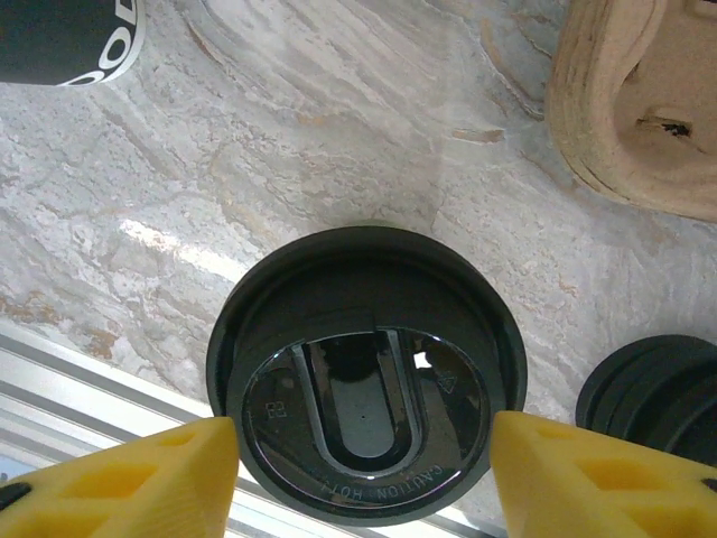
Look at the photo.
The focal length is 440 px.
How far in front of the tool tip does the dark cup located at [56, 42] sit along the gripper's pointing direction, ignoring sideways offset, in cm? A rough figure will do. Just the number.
10

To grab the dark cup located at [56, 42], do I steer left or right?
left

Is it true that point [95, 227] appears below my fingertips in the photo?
no

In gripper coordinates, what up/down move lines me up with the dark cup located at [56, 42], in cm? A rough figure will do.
8 up

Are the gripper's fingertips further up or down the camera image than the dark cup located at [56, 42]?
down

